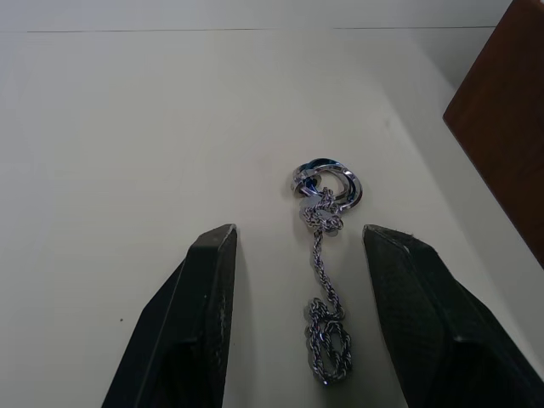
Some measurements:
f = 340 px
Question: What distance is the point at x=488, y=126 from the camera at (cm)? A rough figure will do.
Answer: Around 12 cm.

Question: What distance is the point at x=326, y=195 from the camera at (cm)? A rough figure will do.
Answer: Around 11 cm.

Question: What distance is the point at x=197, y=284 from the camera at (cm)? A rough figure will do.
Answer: Around 7 cm.

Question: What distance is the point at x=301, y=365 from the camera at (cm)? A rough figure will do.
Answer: Around 9 cm.

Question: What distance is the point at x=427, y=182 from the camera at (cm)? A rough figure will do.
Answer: Around 13 cm.

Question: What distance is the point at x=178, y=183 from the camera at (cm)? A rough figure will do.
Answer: Around 12 cm.

